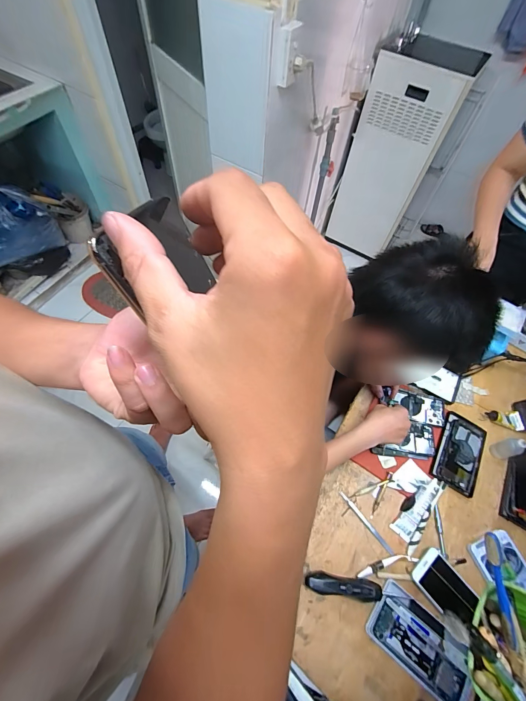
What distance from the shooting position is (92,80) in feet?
3.86

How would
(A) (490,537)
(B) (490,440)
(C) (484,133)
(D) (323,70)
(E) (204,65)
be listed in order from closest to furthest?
(A) (490,537), (B) (490,440), (E) (204,65), (D) (323,70), (C) (484,133)

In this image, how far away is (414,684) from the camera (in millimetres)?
516

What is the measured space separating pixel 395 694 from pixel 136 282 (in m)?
0.76

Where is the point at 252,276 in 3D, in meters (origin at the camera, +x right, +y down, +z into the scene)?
(-0.004, -0.025, 0.103)

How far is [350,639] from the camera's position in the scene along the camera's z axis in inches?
21.47

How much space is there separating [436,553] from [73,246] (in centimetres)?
204.4

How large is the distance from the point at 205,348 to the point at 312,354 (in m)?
0.04

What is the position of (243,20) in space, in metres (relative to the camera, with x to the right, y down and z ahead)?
(-0.048, -0.814, 0.758)

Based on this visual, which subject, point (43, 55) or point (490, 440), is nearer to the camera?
point (490, 440)

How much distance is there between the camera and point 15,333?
284 mm

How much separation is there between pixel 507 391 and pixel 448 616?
0.69 m

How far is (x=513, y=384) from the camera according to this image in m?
0.80

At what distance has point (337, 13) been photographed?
114.2cm

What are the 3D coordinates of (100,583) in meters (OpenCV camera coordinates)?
(-0.143, 0.205, 0.270)

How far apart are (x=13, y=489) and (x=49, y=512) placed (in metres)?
0.03

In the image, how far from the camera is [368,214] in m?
1.85

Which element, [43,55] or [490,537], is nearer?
[490,537]

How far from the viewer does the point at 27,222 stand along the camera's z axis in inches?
53.77

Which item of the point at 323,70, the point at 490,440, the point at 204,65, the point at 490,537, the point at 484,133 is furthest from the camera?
the point at 484,133

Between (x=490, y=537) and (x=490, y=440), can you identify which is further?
(x=490, y=440)

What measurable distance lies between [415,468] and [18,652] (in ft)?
2.30

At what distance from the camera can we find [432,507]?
0.65m
